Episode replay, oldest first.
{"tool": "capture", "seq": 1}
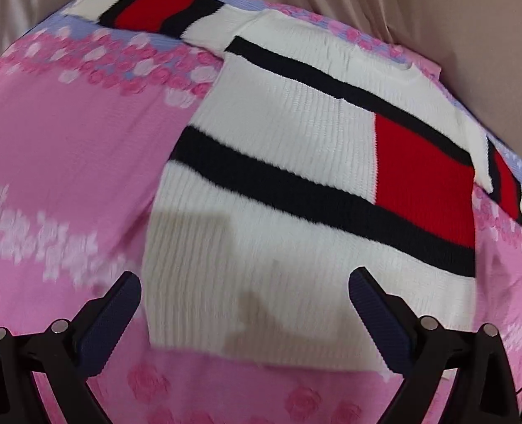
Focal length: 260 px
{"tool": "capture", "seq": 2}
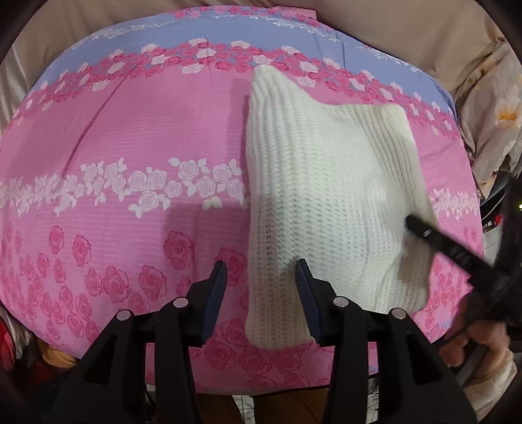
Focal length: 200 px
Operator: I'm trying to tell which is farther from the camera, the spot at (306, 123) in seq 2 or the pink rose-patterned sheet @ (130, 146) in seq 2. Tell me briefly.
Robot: The pink rose-patterned sheet @ (130, 146) in seq 2 sits farther back.
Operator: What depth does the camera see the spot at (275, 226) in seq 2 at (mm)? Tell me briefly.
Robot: Approximately 150 mm.
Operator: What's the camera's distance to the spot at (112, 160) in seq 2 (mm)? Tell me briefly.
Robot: Roughly 195 mm from the viewpoint.
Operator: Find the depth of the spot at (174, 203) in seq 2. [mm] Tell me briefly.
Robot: The spot at (174, 203) in seq 2 sits about 198 mm away.
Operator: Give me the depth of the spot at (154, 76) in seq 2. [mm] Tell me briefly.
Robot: It's 235 mm away.
